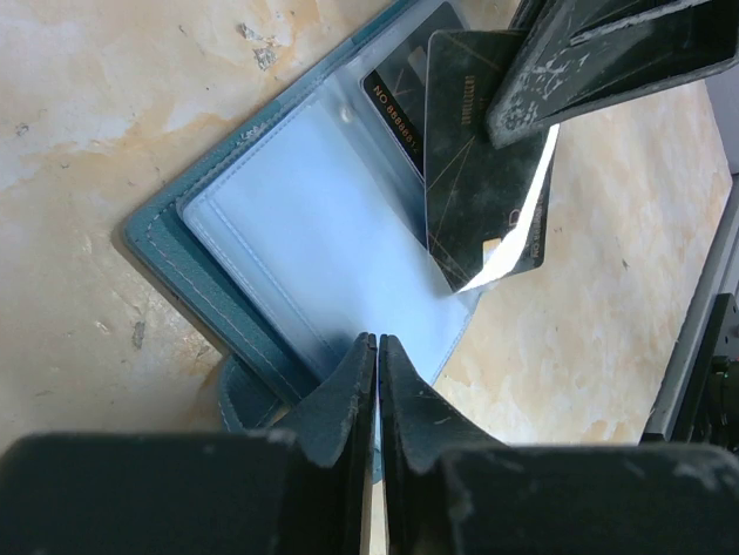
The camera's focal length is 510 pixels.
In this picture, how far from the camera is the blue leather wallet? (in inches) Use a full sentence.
From the lens, the blue leather wallet is about 5.4 inches away.
